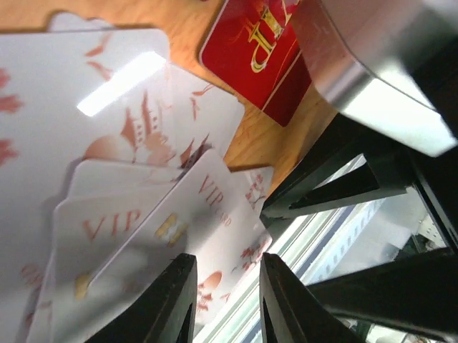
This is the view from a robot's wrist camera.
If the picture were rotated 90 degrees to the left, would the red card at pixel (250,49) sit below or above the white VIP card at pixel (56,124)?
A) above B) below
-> A
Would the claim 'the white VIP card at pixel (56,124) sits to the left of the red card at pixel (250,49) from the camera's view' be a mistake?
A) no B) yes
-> A
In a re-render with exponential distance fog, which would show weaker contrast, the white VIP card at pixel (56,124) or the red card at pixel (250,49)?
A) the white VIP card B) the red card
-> B
